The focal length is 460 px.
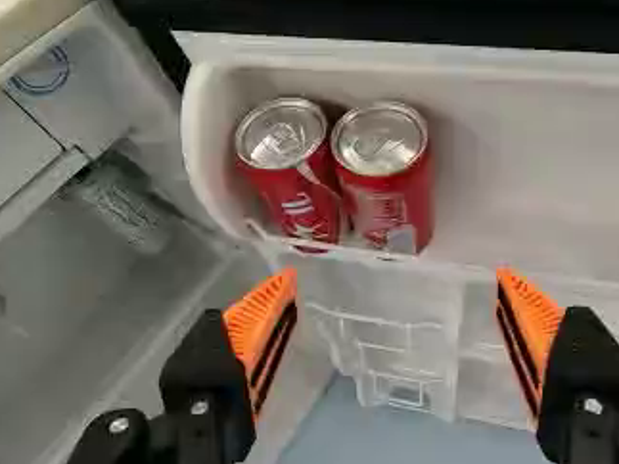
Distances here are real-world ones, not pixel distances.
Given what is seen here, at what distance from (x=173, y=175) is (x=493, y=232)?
371 mm

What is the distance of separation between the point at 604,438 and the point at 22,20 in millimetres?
314

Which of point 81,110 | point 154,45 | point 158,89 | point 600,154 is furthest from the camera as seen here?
point 81,110

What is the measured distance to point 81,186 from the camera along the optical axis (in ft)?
1.764

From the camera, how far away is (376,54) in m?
0.227

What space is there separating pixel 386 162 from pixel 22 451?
0.688 meters

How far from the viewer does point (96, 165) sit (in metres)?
0.536

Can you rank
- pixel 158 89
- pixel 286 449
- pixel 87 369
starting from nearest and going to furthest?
pixel 158 89 < pixel 87 369 < pixel 286 449

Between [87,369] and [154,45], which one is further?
[87,369]

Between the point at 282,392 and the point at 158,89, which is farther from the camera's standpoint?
the point at 282,392

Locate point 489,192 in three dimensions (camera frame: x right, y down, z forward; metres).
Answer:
(0.120, -0.026, 0.289)

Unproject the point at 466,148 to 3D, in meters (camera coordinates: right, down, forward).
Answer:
(0.097, -0.052, 0.268)

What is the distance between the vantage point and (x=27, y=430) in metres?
0.703

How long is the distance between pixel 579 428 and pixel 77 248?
70.1 cm

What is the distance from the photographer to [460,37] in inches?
8.10

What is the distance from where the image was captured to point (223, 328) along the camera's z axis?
6.00 inches

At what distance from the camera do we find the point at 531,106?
0.225 metres

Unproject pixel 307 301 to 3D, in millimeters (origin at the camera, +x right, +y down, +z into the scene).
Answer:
(0, 66, 450)

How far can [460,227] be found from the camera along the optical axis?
12.03 inches

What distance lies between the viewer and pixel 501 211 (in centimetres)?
29.4

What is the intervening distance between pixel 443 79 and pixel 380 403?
0.698 metres

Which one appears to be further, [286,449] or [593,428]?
[286,449]

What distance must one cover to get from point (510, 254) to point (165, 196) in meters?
0.461
